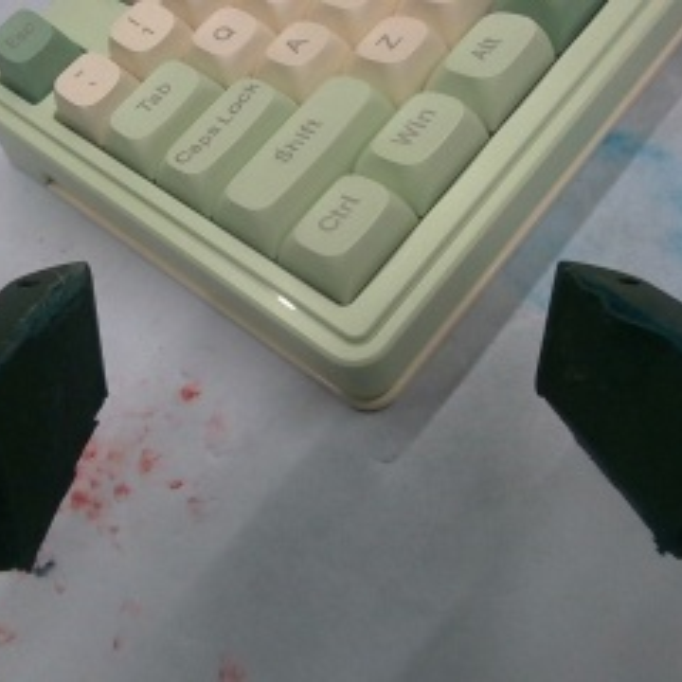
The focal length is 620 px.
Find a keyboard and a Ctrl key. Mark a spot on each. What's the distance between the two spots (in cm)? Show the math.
Keyboard: at (325, 149), depth ≈ 12.1 cm
Ctrl key: at (342, 242), depth ≈ 11.1 cm
Offset across the image ≈ 2.0 cm
Depth offset = 12.1 − 11.1 = 1.0 cm
Straight-line distance = √(offset across the image² + depth offset²) = √(2.0² + 1.0²) = 2.2 cm
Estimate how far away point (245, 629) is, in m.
0.115
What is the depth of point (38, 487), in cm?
8.0
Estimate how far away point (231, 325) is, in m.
0.145
